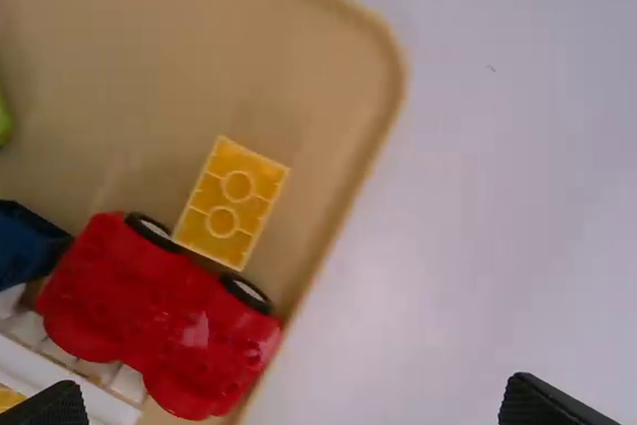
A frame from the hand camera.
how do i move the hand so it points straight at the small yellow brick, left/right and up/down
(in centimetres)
2.6 centimeters left, 0.8 centimeters up
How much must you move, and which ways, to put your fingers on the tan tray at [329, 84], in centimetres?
1.6 centimeters right, 5.1 centimeters up, 14.1 centimeters forward
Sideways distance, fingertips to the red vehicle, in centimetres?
5.7 centimeters left
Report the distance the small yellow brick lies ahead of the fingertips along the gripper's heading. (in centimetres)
10.0 centimeters
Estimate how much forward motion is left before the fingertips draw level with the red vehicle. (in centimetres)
7.7 centimeters
